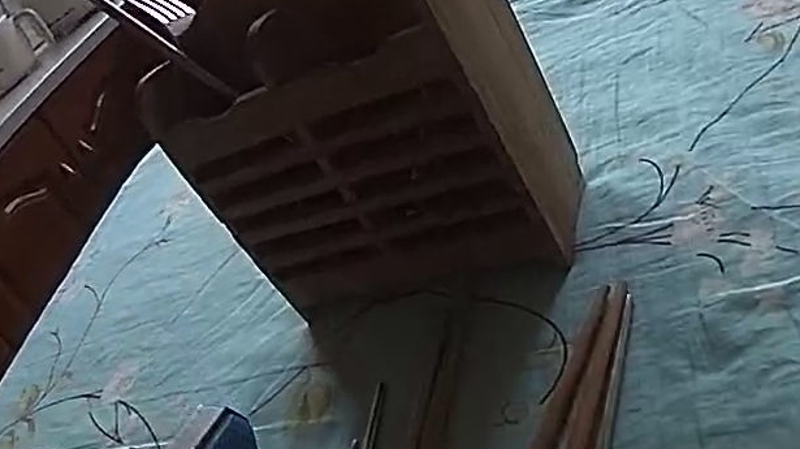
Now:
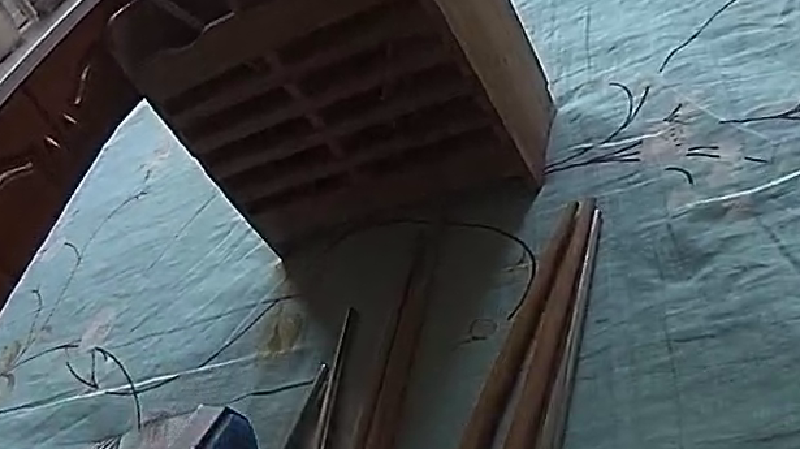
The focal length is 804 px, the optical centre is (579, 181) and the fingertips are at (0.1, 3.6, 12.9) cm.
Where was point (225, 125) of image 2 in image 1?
[255, 195]
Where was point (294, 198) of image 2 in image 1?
[323, 267]
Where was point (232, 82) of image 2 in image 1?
[263, 154]
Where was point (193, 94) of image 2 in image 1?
[223, 163]
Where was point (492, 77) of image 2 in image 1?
[523, 154]
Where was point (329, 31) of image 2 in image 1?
[362, 110]
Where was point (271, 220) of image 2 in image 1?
[298, 286]
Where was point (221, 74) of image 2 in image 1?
[253, 146]
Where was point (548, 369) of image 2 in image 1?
out of view
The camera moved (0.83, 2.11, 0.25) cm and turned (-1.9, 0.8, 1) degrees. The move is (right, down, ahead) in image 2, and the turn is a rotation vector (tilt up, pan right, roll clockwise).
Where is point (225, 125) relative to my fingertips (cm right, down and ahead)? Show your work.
Same point in image 1: (255, 195)
Lens distortion: too large to triangulate
Estimated depth ~ 31.6 cm
Right of the camera ~ -15.0 cm
Down from the camera ~ -2.3 cm
From the fingertips = (right, down, depth) - fingertips = (-15.0, -2.3, 31.6) - (0.1, 3.6, 12.9) = (-15.1, -5.9, 18.7) cm
If I closed now, would that point be between the fingertips? no
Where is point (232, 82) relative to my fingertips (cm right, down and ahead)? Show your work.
Same point in image 1: (263, 154)
Lens distortion: too large to triangulate
Estimated depth ~ 30.1 cm
Right of the camera ~ -14.0 cm
Down from the camera ~ -4.0 cm
From the fingertips = (right, down, depth) - fingertips = (-14.0, -4.0, 30.1) - (0.1, 3.6, 12.9) = (-14.1, -7.6, 17.2) cm
If I closed now, would that point be between the fingertips? no
